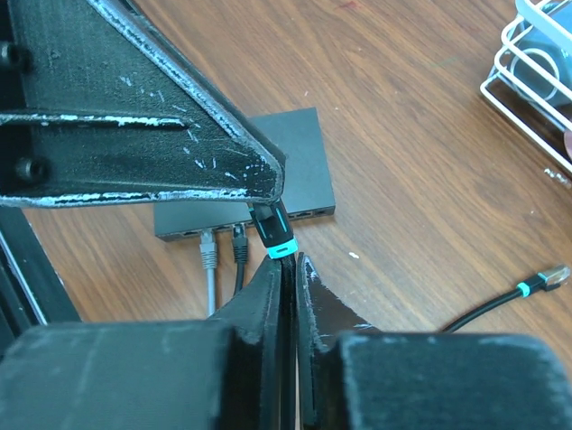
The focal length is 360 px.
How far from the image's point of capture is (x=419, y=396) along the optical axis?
0.03 m

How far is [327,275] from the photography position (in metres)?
0.31

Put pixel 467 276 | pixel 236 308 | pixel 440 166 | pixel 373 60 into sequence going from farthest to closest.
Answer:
pixel 373 60
pixel 440 166
pixel 467 276
pixel 236 308

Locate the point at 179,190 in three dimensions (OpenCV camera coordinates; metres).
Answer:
(-0.032, -0.007, 0.107)

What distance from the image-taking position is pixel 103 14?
88 millimetres

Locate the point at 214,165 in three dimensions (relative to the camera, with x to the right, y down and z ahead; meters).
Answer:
(-0.021, -0.015, 0.107)

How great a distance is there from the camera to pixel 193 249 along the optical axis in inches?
12.82

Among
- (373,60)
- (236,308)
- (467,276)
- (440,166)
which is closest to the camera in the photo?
(236,308)

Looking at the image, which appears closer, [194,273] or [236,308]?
[236,308]

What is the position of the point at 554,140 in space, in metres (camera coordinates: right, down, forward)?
(0.256, -0.071, 0.331)

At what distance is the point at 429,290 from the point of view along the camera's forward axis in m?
0.30

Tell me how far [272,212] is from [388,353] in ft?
0.30

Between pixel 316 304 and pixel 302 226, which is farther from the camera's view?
pixel 302 226

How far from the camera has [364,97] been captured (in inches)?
14.19

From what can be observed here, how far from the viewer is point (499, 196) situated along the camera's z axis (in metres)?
0.32

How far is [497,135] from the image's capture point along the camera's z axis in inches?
13.34

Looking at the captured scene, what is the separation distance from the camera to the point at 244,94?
0.37 m

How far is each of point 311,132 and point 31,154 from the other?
251 millimetres

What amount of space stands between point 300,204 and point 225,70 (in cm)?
18.1

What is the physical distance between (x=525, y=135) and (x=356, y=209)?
0.18 m

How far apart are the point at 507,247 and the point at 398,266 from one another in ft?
0.32

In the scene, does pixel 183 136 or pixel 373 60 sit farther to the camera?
pixel 373 60

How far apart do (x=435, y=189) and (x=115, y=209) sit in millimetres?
304
